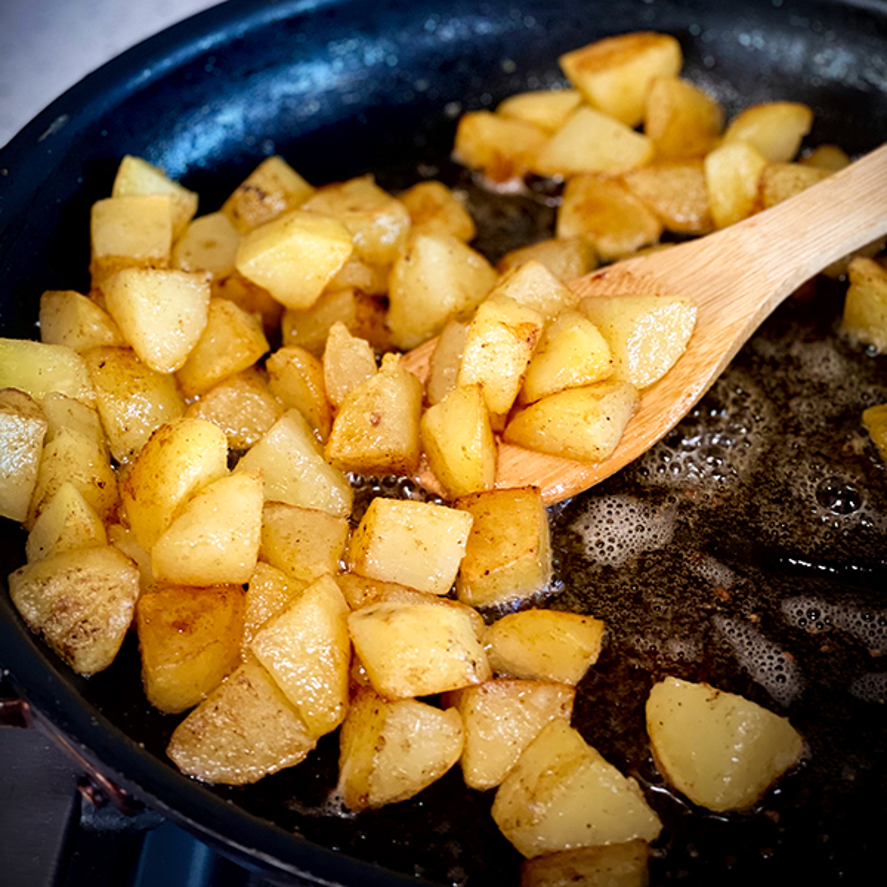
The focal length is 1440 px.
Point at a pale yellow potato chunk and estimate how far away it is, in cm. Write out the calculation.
Location: (311, 655)
Opposite edges: (306, 589), (317, 736)
Span in pixels = sqrt((317 - 306)**2 + (736 - 589)**2) = 147 px
Actual span ~ 2.5 cm
Depth = focal length * actual span / span in pixels = 1440 * 2.5 / 147 = 24.5 cm
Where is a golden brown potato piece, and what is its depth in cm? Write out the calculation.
Location: (717, 744)
Opposite edges: (646, 708), (781, 773)
Span in pixels = sqrt((781 - 646)**2 + (773 - 708)**2) = 150 px
Actual span ~ 2.5 cm
Depth = focal length * actual span / span in pixels = 1440 * 2.5 / 150 = 24.0 cm
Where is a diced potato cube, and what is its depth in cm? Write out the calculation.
Location: (569, 797)
Opposite edges: (501, 784), (658, 818)
Span in pixels = sqrt((658 - 501)**2 + (818 - 784)**2) = 161 px
Actual span ~ 2.6 cm
Depth = focal length * actual span / span in pixels = 1440 * 2.6 / 161 = 23.3 cm
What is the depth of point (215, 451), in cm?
25.8
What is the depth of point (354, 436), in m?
0.270
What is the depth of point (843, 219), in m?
0.294
